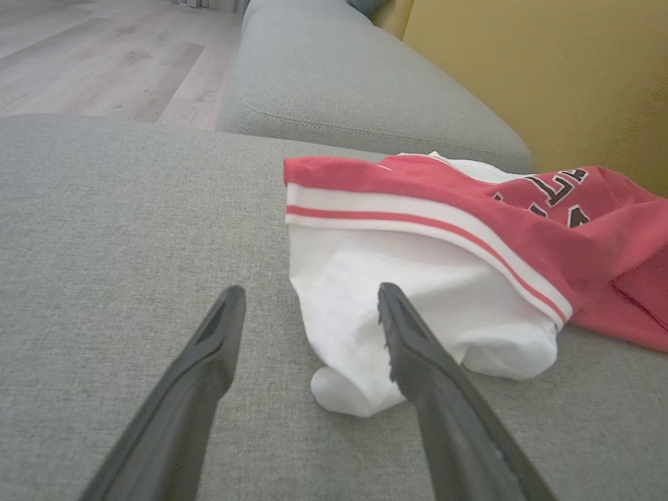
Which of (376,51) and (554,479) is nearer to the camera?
(554,479)

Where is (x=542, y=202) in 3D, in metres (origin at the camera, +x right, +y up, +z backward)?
(0.158, 0.036, -0.268)

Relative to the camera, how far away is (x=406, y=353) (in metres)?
0.08

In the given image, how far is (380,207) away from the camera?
0.15 m

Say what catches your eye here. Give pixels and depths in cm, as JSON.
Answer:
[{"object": "yellow backrest", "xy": [560, 76], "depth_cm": 65.3}, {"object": "wooden floor", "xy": [38, 63], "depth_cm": 128.8}, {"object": "sleeve", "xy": [455, 306], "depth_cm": 15.2}]

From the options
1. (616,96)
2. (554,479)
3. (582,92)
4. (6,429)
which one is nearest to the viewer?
(6,429)

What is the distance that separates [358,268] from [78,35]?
7.612 ft

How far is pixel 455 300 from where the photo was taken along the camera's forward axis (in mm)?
151

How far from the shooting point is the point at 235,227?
0.701ft

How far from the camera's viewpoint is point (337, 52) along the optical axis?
28.98 inches

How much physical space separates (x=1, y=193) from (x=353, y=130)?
1.429 feet

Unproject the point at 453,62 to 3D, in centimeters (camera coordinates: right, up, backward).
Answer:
(34.1, 53.7, -101.0)

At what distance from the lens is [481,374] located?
171mm

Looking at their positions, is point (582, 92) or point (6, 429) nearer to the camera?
point (6, 429)

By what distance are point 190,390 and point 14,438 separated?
0.10 metres

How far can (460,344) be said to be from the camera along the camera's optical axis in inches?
6.04

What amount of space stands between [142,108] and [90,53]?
0.68 metres

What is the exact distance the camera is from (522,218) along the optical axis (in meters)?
0.16
